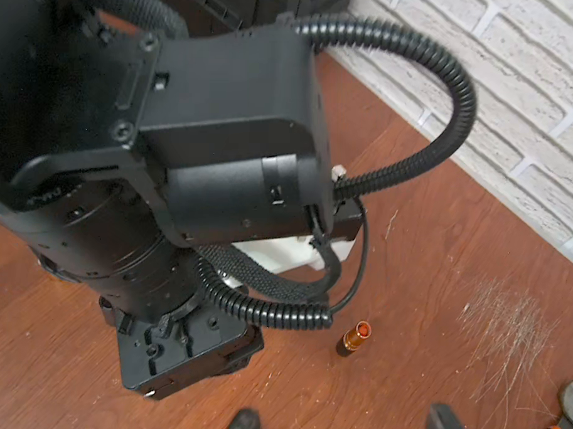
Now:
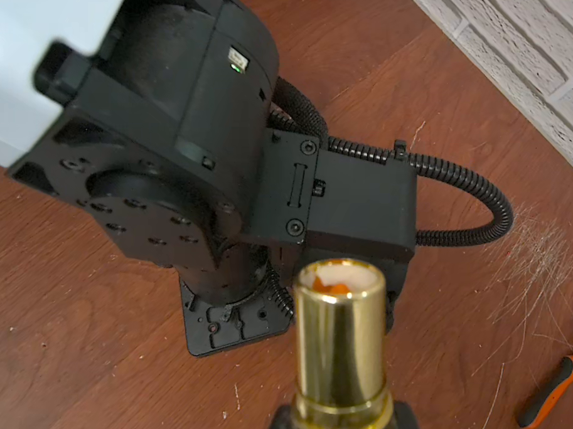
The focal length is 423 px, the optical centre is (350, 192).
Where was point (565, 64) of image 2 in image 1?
[520, 144]
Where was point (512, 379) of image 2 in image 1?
out of view
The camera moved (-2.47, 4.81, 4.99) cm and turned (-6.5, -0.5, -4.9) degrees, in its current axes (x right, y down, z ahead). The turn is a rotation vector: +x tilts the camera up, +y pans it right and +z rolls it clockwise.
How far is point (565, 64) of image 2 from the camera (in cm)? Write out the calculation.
Same point in image 1: (520, 144)
Lens distortion: small, but non-square pixels can throw off triangulation
Depth by eye ≈ 59.7 cm
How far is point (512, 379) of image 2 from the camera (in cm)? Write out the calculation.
Same point in image 1: out of view, so can't triangulate
Depth by eye ≈ 45.5 cm
